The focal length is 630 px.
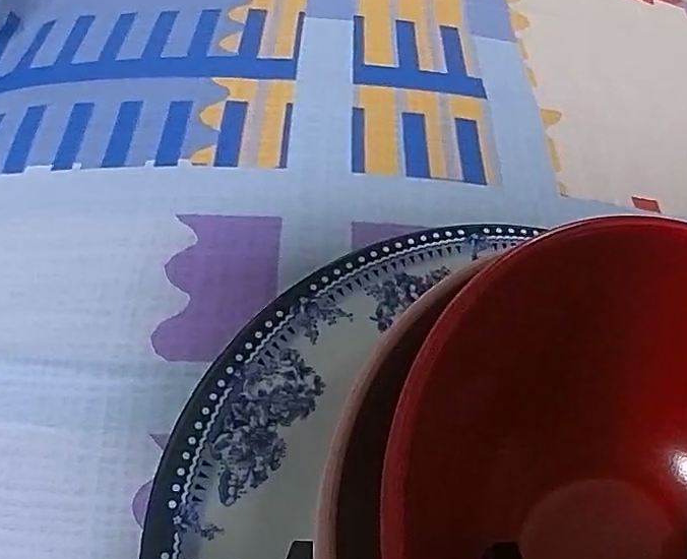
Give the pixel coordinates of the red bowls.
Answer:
(659,485)

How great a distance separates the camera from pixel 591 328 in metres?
0.126

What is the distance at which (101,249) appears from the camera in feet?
0.678

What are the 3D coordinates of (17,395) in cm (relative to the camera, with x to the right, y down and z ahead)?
(-10.3, 3.2, 17.4)

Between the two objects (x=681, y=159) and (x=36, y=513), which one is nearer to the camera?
(x=36, y=513)

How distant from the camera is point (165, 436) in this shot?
0.171m

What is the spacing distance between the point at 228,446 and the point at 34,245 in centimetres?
11.7

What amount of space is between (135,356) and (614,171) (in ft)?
0.675

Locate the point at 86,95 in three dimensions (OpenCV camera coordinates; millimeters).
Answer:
(-112, -85, 251)

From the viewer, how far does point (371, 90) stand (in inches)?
10.32

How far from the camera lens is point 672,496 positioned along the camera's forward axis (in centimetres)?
13.0

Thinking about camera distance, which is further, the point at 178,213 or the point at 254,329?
the point at 178,213

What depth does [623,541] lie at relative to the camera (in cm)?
12.8

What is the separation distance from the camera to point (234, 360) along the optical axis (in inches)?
6.16

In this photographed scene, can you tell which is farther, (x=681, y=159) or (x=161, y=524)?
(x=681, y=159)

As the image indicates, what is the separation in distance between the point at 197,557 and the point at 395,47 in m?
0.238

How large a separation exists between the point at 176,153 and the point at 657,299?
180 mm

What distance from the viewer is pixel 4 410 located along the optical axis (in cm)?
17.1
